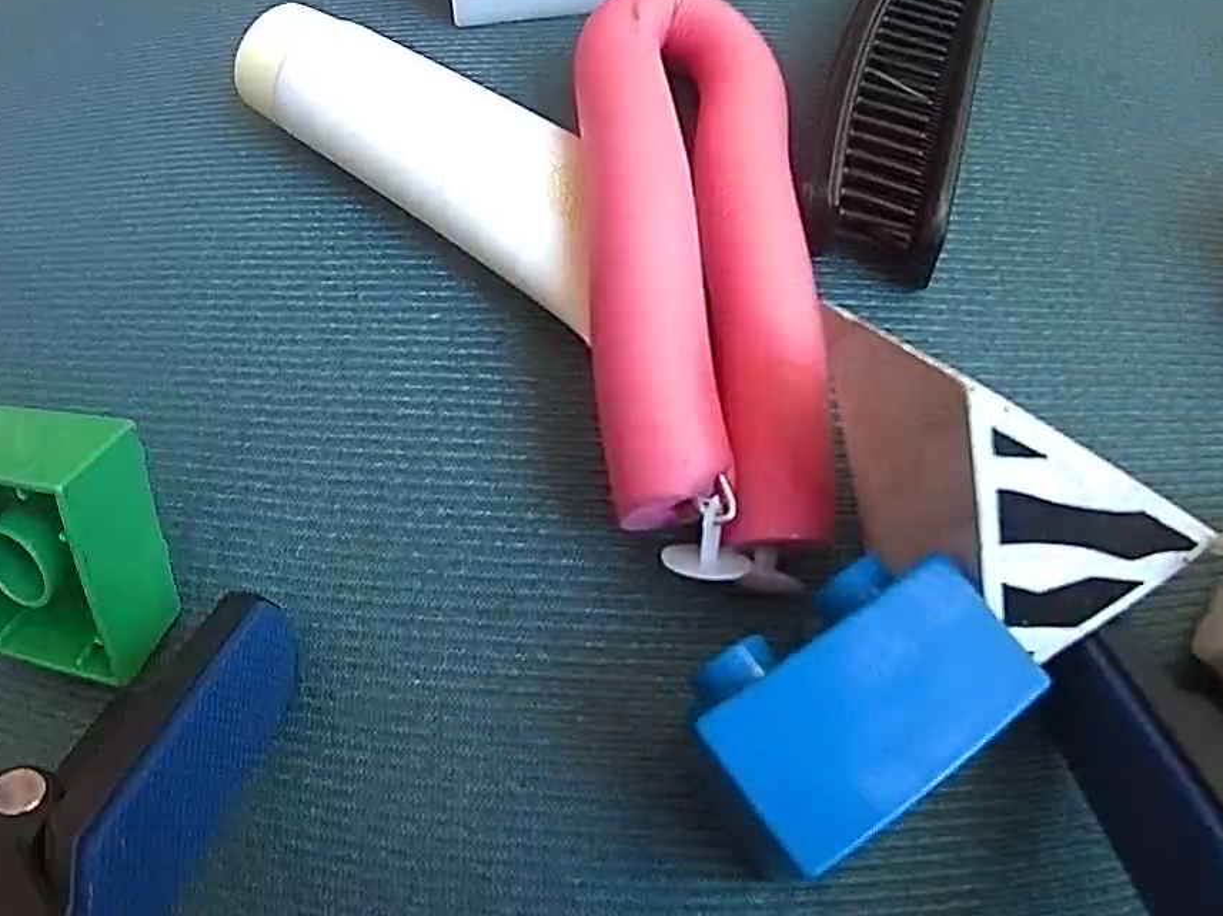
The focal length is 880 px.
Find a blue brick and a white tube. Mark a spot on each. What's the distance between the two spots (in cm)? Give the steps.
Blue brick: pixel (869, 725), depth ≈ 7.4 cm
White tube: pixel (420, 147), depth ≈ 13.8 cm
Offset across the image ≈ 9.0 cm
Depth offset = 13.8 - 7.4 = 6.4 cm
Total distance = sqrt(offset across the image^2 + depth offset^2) = sqrt(9.0^2 + 6.4^2) = 11.0 cm
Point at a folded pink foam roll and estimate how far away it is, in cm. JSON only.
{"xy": [705, 261], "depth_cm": 12.0}
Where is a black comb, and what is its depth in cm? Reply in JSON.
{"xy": [905, 104], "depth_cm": 15.0}
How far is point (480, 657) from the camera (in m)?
0.107
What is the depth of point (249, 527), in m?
0.117
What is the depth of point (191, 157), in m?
0.163
